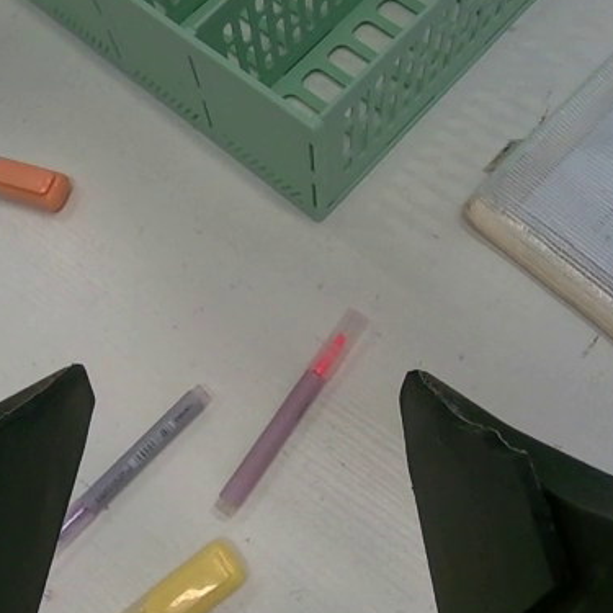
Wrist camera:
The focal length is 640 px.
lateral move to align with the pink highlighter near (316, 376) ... Right by 0.028 m.
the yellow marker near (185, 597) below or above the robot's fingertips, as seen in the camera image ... Below.
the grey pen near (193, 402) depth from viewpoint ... 0.330 m.
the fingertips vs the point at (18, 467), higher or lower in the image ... Higher.
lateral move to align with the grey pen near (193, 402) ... Left by 0.035 m.
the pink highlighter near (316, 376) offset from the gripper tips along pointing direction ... 0.101 m.
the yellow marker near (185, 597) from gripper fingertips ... 0.181 m.
